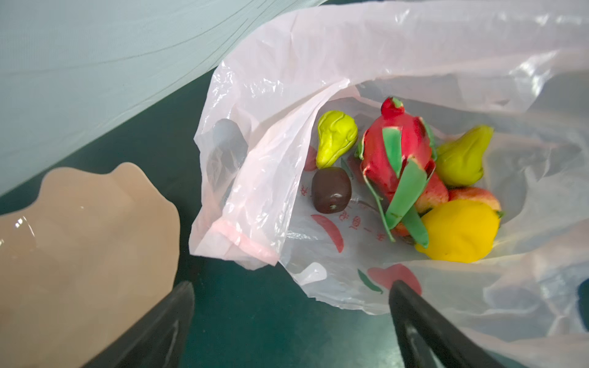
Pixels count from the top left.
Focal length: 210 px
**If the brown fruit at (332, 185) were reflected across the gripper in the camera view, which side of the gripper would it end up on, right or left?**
Left

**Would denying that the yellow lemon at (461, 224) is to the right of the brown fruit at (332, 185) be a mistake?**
Yes

